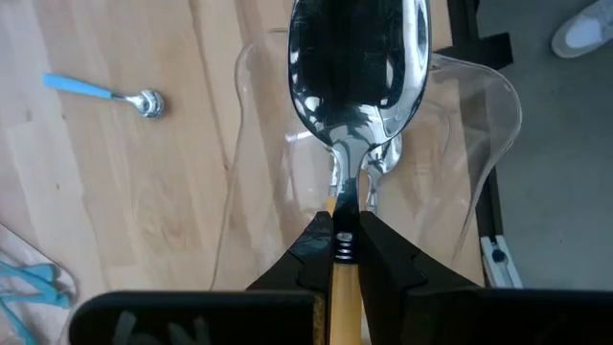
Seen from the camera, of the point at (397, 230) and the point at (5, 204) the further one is the point at (5, 204).
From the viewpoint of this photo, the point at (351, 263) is 9.4 cm away.
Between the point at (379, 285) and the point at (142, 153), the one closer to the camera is the point at (379, 285).
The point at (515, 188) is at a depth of 29.7 cm.
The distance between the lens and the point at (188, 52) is 31.5 cm.
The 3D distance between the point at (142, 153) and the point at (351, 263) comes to 32.3 cm.
